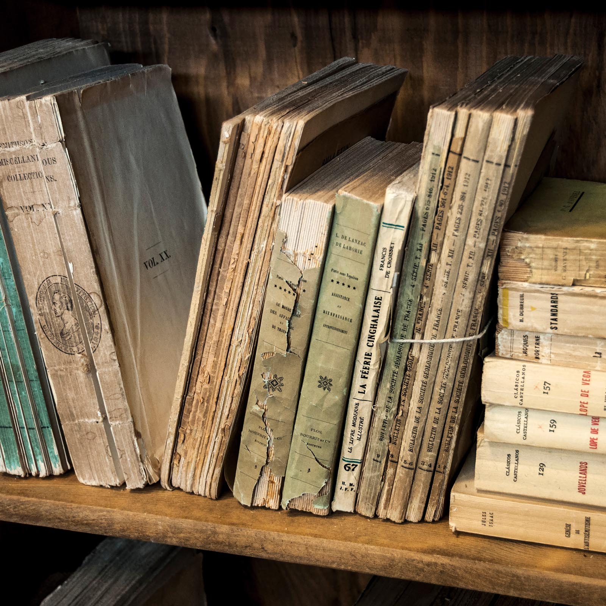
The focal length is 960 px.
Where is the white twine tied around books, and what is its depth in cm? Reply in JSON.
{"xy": [448, 340], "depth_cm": 60.0}
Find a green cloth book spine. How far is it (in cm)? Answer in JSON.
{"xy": [330, 356], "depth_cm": 61.7}
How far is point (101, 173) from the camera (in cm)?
65.0
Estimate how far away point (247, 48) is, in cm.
79.6
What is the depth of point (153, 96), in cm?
73.0
